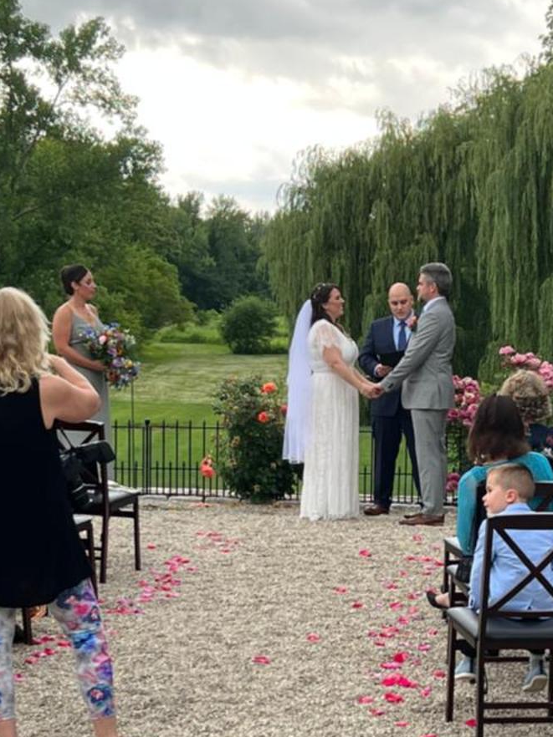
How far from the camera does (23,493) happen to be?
5.87 m

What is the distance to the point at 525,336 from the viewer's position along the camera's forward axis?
948 inches

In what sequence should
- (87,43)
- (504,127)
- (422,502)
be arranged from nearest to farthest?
(422,502), (504,127), (87,43)

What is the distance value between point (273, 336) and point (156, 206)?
1359cm

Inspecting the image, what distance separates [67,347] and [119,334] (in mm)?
708

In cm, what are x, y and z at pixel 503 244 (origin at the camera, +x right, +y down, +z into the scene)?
(389, -211, 2397)

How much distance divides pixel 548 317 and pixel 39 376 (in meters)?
18.4

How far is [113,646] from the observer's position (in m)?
8.81

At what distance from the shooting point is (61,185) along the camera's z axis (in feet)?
172

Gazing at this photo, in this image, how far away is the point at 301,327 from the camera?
14786mm

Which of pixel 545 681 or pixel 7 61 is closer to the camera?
pixel 545 681

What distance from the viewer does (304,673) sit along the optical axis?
810 centimetres

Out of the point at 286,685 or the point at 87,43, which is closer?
the point at 286,685

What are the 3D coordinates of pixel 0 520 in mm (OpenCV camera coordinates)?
(-1144, 639, 5857)

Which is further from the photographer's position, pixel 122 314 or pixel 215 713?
pixel 122 314

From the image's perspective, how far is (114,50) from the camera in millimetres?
54744

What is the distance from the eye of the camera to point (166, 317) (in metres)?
77.1

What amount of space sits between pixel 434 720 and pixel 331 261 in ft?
60.7

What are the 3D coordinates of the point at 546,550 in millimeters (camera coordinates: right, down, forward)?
(1324, 886, 6692)

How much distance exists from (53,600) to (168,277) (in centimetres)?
6950

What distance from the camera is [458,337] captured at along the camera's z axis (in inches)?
1005

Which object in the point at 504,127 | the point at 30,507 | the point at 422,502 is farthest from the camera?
the point at 504,127

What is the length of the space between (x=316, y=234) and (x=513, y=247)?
11.6 feet
